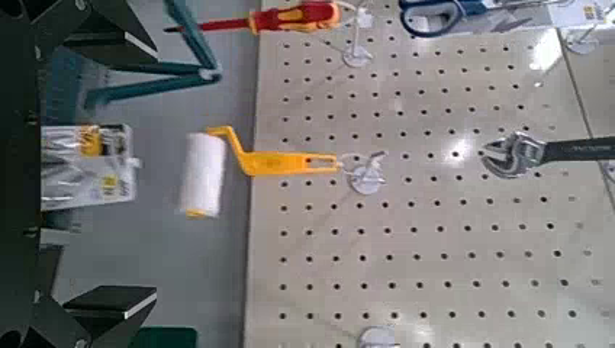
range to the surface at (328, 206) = 0.362 m.
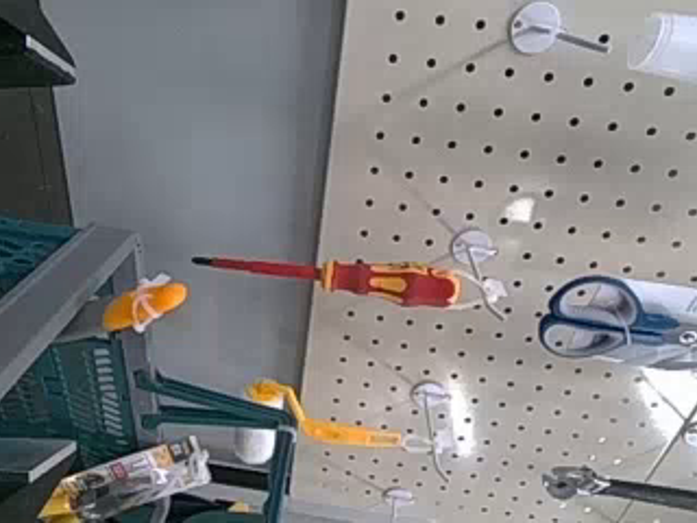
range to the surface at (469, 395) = 0.509 m.
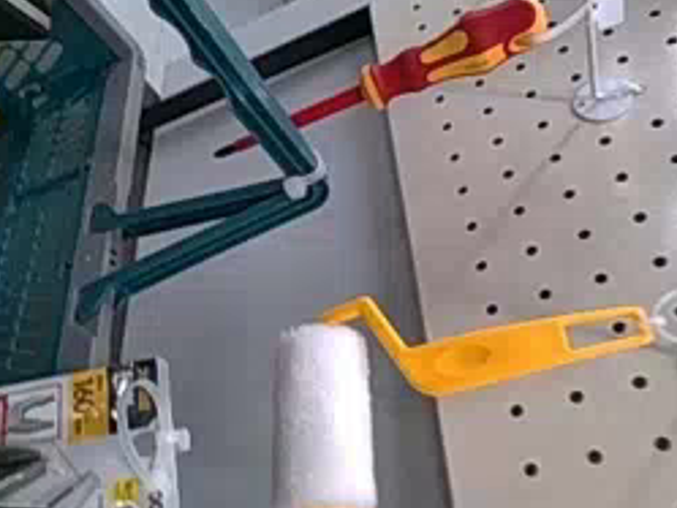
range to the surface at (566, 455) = 0.266 m.
